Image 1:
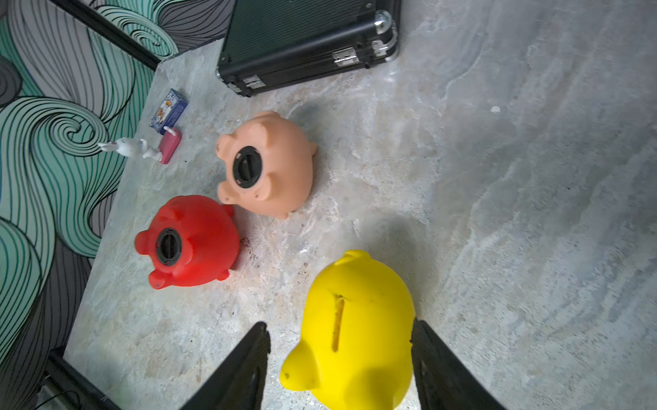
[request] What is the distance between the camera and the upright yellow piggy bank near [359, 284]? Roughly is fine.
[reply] about 7 in
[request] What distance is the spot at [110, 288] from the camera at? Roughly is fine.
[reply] about 19 in
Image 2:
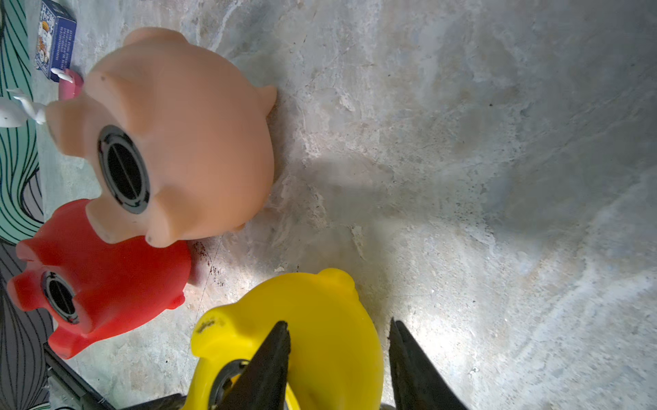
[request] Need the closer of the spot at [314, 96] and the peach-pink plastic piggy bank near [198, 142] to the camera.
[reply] the peach-pink plastic piggy bank near [198, 142]
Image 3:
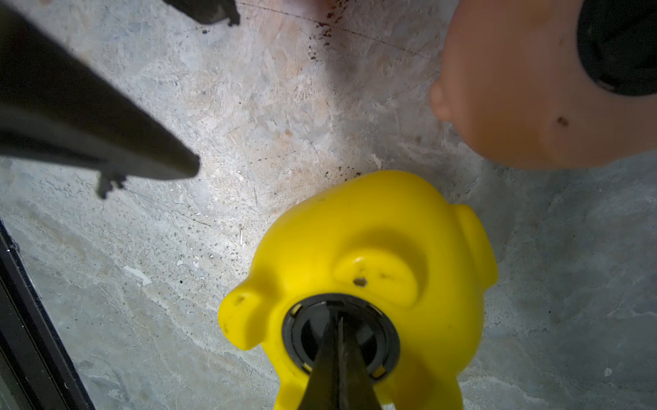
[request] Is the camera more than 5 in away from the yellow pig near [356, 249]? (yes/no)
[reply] no
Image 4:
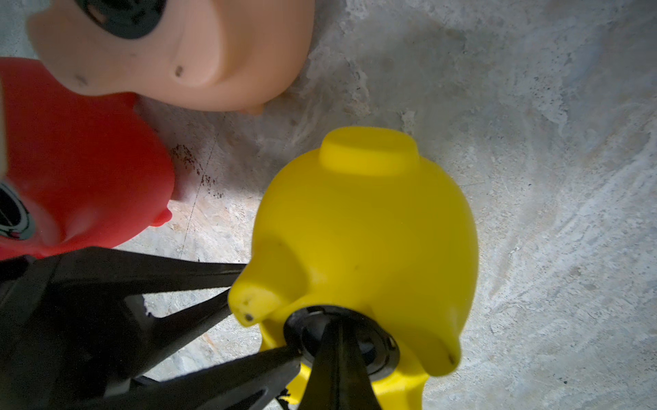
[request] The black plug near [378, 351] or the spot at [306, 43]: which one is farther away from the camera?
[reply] the spot at [306, 43]
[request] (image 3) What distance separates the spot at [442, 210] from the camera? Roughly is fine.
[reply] about 4 in
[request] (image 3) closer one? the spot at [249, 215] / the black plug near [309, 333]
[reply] the black plug near [309, 333]
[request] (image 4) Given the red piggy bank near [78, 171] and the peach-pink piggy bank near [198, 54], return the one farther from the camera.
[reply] the red piggy bank
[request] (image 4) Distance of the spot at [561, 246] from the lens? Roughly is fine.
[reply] about 6 in
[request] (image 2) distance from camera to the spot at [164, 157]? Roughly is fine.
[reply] about 4 in
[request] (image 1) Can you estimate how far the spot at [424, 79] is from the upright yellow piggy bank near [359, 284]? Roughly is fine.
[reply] about 10 in
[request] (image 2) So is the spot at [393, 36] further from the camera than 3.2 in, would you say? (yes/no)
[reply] yes
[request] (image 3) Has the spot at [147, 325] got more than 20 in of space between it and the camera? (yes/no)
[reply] no
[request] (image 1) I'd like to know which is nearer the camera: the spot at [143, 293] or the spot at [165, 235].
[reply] the spot at [165, 235]
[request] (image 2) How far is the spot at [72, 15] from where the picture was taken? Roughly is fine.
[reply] about 13 in
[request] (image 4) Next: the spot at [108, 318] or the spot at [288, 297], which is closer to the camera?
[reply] the spot at [288, 297]
